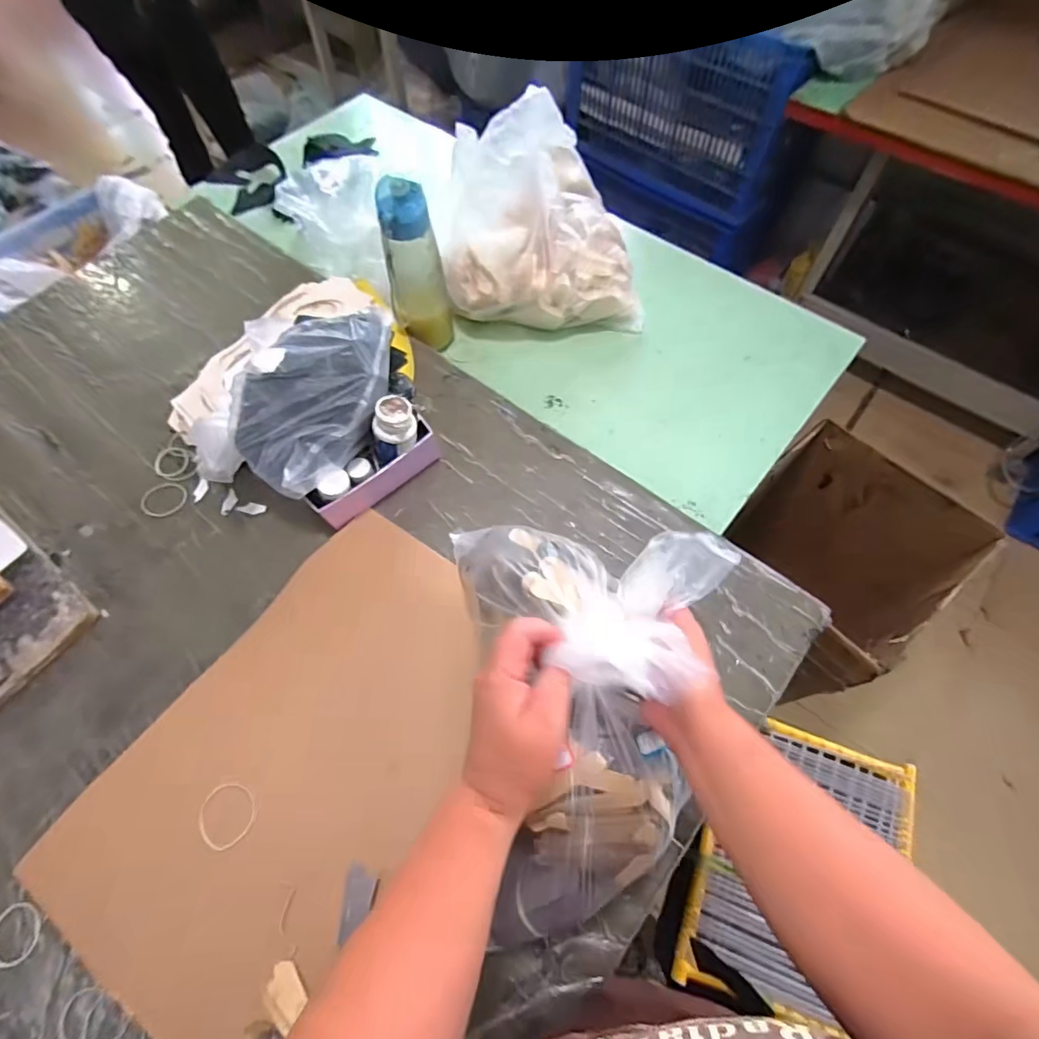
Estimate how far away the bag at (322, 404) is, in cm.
58.3
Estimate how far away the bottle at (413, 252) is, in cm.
71.9
